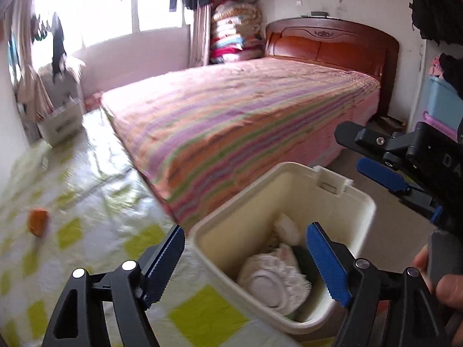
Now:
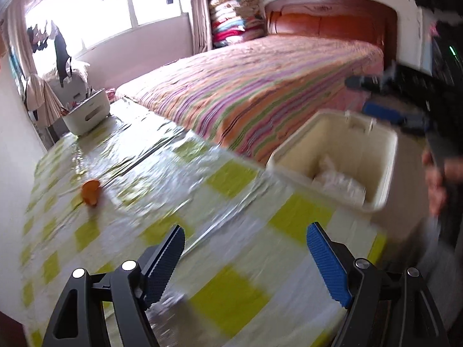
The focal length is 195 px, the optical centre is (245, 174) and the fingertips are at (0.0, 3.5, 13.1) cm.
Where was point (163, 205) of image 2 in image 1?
[85, 259]
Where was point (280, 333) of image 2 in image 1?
out of view
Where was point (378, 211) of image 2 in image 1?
[312, 326]
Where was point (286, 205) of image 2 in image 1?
[196, 296]
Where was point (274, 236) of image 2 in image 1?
[173, 330]
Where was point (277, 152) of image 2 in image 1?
[205, 224]
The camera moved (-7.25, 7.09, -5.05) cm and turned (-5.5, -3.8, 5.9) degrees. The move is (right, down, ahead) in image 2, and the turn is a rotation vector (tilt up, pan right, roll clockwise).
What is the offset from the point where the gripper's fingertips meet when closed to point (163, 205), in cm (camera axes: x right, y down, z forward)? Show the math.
In image 1: (85, 259)
Lens distortion: too large to triangulate
Depth by eye ≈ 24.4 cm
Right of the camera ≈ -11.0 cm
Down from the camera ≈ 4.1 cm
Offset = (right, down, depth) − fingertips = (-11.0, 4.1, 24.4) − (0.0, 3.5, 13.1) = (-11.0, 0.6, 11.3) cm
Between the fingers? no
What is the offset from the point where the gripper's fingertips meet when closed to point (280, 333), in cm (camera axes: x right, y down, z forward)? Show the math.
In image 1: out of view, so can't triangulate
Depth by eye ≈ 11.9 cm
Right of the camera ≈ 2.9 cm
Down from the camera ≈ 13.1 cm
Offset = (right, down, depth) − fingertips = (2.9, 13.1, 11.9) − (0.0, 3.5, 13.1) = (2.9, 9.6, -1.2) cm
Between the fingers? no
